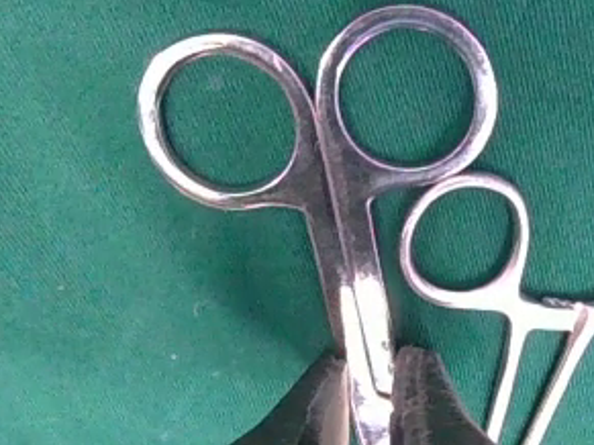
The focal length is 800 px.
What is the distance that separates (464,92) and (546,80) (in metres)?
0.012

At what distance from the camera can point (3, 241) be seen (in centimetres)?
13.9

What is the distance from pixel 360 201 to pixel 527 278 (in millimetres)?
32

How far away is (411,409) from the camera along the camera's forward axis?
10.8 cm

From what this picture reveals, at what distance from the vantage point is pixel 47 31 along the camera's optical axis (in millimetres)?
120

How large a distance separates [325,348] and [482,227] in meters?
0.037

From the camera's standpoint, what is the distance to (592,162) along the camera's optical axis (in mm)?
120

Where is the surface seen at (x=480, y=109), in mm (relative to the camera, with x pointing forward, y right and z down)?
(118, 27, -17)

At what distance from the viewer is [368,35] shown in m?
0.114

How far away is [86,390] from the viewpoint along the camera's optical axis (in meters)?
0.154

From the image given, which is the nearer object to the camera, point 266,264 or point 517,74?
point 517,74

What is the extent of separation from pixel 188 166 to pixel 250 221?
1.3 cm

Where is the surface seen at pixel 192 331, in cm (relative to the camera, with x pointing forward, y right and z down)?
(14.5, -1.8, 1.9)

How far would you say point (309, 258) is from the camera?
0.134 m

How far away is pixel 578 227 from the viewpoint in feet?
0.414

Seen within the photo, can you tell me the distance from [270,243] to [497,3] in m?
0.052

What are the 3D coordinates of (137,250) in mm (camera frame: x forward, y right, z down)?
(137, -26, 5)

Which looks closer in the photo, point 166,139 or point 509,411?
point 166,139

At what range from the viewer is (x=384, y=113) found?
12.0 cm

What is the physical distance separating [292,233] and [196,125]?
2.3cm
